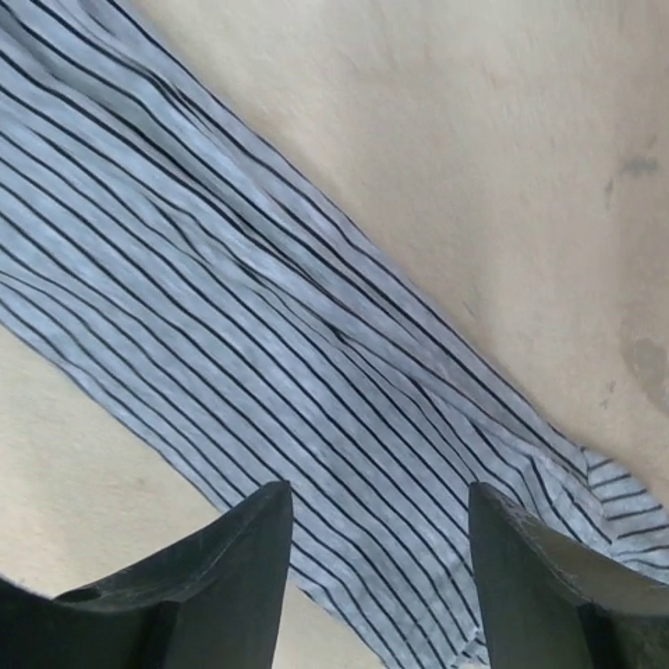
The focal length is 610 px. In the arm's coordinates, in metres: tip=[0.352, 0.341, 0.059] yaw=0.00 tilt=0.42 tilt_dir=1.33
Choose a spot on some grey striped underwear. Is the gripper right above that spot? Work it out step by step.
Grey striped underwear: at (6, 131)
Where the gripper would land: (363, 409)
Gap right in the picture ≈ -0.092 m
Gap up in the picture ≈ 0.083 m
Picture right, in the arm's axes = (cos(yaw), sin(yaw)) = (cos(0.00), sin(0.00)) = (1.000, 0.000)
Picture up, in the arm's axes = (-sin(yaw), cos(yaw)) = (0.000, 1.000)
Move = gap right × picture right + gap up × picture up = -0.092 × (1.000, 0.000) + 0.083 × (0.000, 1.000) = (-0.092, 0.083) m
Target = tip + move = (0.352, 0.341) + (-0.092, 0.083) = (0.260, 0.424) m
Distance to move = √((-0.092)² + 0.083²) = 0.124 m
Lined up (within 0.02 m)? 0.124 ≥ 0.02, so no
